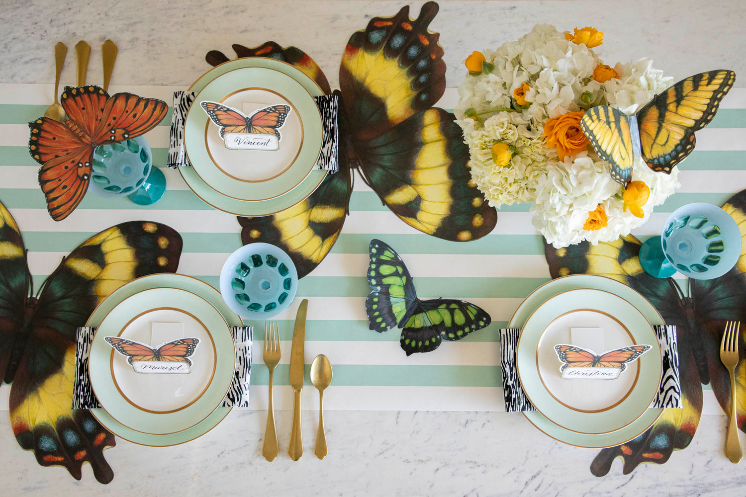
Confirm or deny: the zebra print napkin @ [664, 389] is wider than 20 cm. yes
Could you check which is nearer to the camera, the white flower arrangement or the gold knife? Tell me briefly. The white flower arrangement.
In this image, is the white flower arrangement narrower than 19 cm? no
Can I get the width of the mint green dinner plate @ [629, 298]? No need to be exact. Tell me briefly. About 27 cm.
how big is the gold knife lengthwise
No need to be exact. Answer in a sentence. I'd guess 25 cm.
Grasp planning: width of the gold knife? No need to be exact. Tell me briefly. Something like 2 cm.
